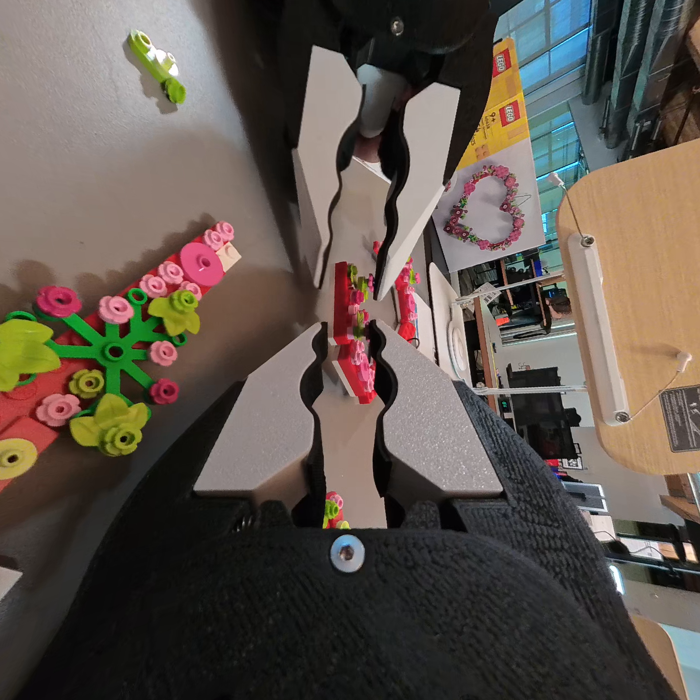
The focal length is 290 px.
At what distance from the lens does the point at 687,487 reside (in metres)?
4.44

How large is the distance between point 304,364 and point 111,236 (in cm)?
7.3

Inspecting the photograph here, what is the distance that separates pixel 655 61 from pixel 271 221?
6461 mm

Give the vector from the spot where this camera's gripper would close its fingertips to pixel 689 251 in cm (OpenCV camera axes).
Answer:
(35.2, -8.8, 15.1)

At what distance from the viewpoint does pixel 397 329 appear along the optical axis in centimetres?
26.8

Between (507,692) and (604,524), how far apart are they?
470.3 centimetres

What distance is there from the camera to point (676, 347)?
0.31 meters

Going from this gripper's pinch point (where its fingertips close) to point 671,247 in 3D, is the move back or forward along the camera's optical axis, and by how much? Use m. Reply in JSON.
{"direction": "forward", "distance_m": 0.154}

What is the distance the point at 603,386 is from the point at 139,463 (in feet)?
1.36

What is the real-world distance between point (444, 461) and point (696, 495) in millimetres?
6901

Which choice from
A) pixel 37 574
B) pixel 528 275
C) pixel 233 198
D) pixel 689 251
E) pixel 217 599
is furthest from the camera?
pixel 528 275

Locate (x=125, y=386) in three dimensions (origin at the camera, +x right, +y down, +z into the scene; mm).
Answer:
(-68, 11, 89)

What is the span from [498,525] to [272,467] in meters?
0.05

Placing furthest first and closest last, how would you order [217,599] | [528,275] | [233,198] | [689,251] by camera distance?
[528,275], [689,251], [233,198], [217,599]

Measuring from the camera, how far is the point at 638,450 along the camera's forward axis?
1.072 feet

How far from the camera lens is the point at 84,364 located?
0.08 m

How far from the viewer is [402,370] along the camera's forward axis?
3.94 inches

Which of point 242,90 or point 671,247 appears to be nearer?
point 242,90

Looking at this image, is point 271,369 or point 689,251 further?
point 689,251

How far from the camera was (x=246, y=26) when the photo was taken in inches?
6.51

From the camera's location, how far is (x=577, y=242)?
31.7 centimetres

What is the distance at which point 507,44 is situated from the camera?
340 mm

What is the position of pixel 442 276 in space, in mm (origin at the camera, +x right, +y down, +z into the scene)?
(139, -110, 441)

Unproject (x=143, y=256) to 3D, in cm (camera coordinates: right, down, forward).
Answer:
(-7.0, -3.2, 10.0)

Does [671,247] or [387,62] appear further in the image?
[671,247]

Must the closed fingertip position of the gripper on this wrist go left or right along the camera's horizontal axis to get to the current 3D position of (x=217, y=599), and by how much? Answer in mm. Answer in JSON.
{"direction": "left", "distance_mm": 20}

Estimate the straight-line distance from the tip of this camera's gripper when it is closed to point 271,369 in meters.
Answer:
0.06
